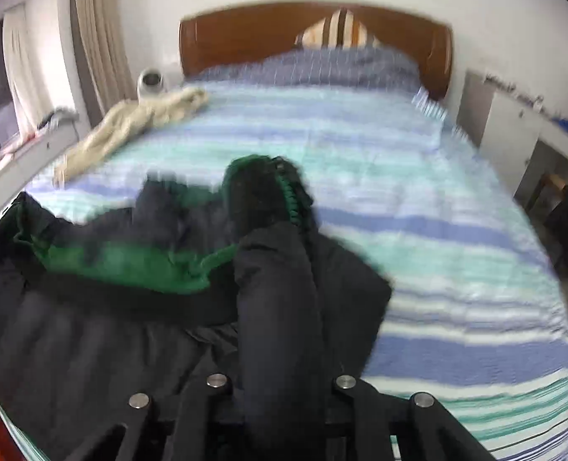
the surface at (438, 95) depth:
1.249 m
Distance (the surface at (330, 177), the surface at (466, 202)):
0.278 m
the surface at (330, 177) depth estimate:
0.484 m
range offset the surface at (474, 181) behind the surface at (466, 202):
0.072 m
